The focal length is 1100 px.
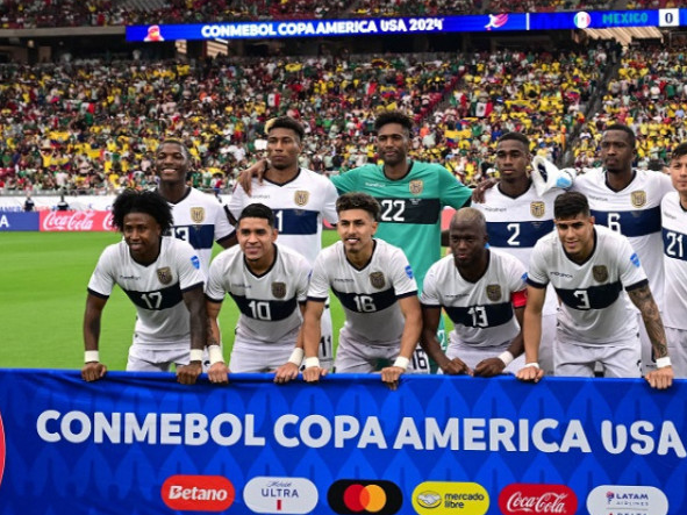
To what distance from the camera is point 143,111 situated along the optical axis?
179 ft

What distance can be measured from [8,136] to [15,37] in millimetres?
9484

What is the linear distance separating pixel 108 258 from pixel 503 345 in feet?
8.70

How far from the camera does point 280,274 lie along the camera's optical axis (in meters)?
7.27

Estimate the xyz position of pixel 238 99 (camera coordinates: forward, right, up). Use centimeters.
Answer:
(5373, -500, 764)

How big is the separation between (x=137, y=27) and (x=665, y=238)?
52.4m

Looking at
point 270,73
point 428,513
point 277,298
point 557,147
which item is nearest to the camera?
point 428,513

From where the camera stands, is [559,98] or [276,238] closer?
[276,238]

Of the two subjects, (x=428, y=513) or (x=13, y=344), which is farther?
(x=13, y=344)

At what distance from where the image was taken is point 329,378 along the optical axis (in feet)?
20.6

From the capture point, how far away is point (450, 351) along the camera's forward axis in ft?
24.6

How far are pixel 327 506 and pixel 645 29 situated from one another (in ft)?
167

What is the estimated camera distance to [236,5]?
59503 mm

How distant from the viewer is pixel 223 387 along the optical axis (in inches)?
254

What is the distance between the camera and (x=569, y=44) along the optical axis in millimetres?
54388

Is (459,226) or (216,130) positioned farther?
(216,130)

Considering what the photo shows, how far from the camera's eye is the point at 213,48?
60.5 metres

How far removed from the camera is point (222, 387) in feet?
21.2

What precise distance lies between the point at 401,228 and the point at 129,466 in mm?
3100

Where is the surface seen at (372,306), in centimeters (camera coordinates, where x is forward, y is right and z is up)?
(717, 19, -32)

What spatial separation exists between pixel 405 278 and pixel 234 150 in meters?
42.2

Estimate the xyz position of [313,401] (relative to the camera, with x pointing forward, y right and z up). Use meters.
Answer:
(6.33, -0.17, -0.82)

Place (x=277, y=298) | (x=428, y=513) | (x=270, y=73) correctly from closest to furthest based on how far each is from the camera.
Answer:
(x=428, y=513) → (x=277, y=298) → (x=270, y=73)
